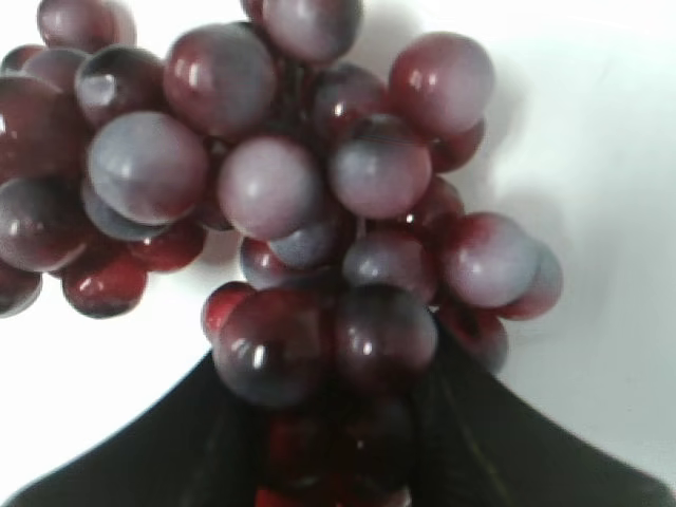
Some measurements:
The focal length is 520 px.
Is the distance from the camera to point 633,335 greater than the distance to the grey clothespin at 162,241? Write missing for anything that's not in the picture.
missing
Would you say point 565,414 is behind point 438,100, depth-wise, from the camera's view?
Yep
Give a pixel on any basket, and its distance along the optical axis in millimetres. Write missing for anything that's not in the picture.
missing
